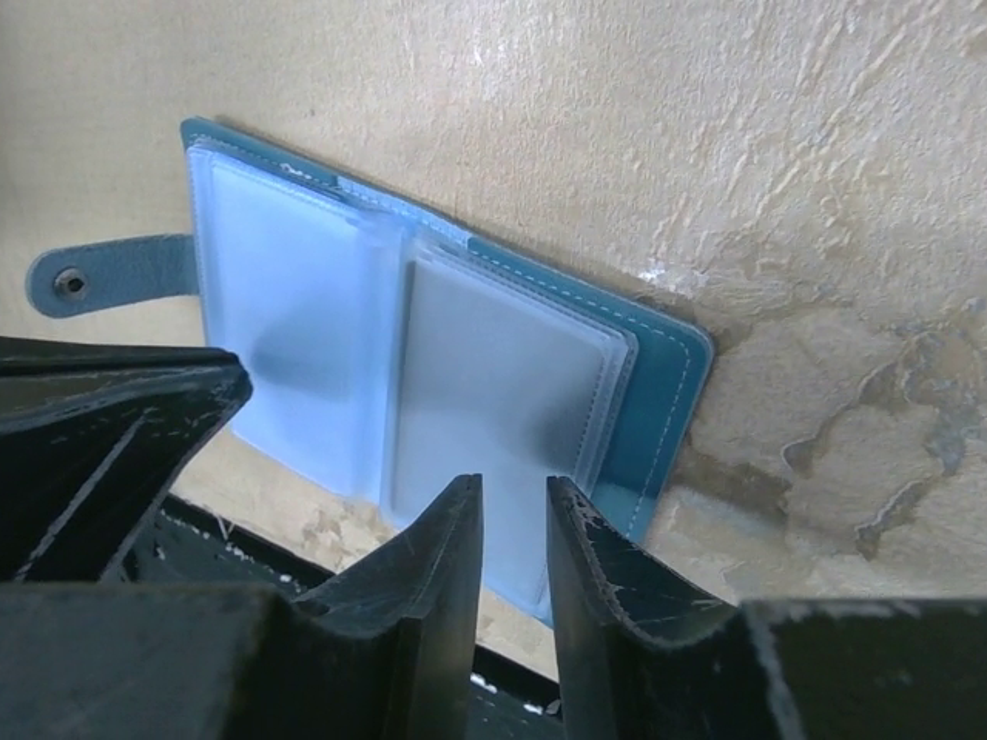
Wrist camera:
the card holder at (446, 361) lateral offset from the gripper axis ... left: 0.016 meters
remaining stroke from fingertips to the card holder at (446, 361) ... 0.036 meters
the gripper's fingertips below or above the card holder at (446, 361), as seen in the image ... below
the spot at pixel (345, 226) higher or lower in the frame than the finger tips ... higher
